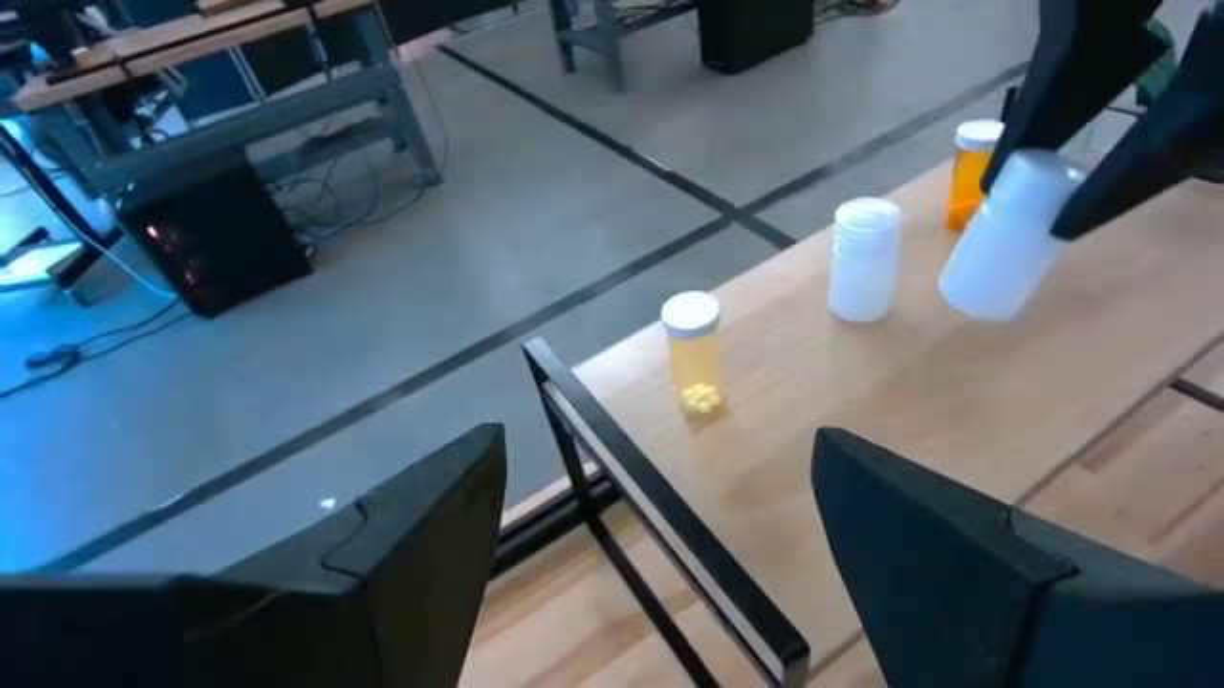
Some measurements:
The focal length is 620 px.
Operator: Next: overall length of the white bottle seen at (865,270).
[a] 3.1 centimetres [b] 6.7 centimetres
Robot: b
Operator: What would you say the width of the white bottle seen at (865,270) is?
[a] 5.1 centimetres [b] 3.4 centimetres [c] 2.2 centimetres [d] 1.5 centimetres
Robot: b
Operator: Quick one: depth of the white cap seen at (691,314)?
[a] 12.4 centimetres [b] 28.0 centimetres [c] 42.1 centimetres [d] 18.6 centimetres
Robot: b
